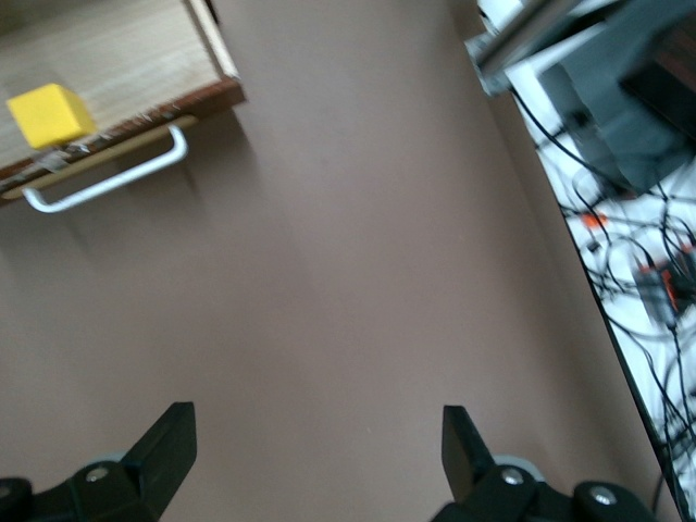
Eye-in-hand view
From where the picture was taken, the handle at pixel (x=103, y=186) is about 17.0 inches away.
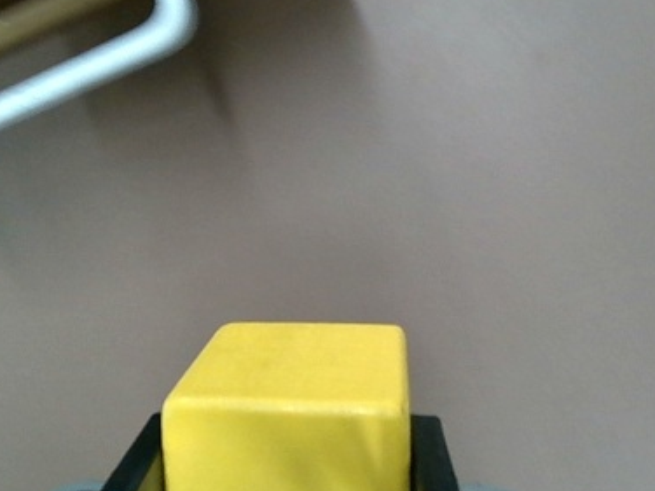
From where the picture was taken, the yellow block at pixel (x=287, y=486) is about 5.2 inches away.
